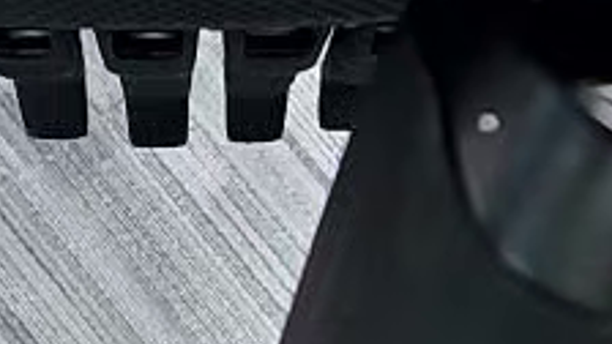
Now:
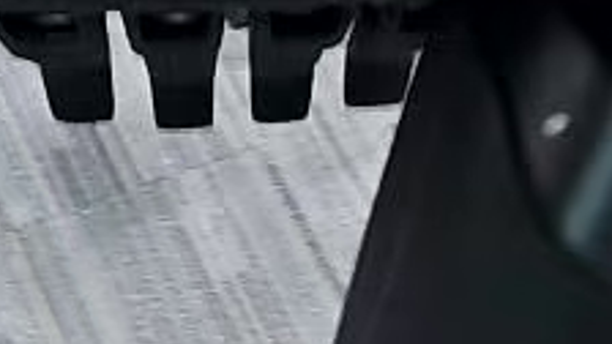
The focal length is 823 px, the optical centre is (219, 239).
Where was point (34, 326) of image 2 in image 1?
[31, 291]
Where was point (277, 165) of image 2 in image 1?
hidden
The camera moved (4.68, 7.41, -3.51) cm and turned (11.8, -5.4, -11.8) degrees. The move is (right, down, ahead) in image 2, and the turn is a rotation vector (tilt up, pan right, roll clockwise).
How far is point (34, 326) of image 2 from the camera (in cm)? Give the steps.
Same point in image 1: (31, 291)
Lens distortion: small
Without the rotation = (31, 291) rotated by (-11.8, 5.4, 11.8) degrees = (82, 430)
Shift in y = 430 - 326 = 104 px
Pixels from centre = 430 - 239 = 191 px
Depth = (focal length · move down - pixels from centre · move ahead) / shift = (823 · 7.41 - 191 · (-3.51)) / 104 = (6098.43 - (-670.41)) / 104 = 6768.84 / 104 = 65.1 cm
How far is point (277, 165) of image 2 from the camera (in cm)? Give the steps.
Same point in image 1: hidden, so can't triangulate
Depth by eye ≈ 77.0 cm
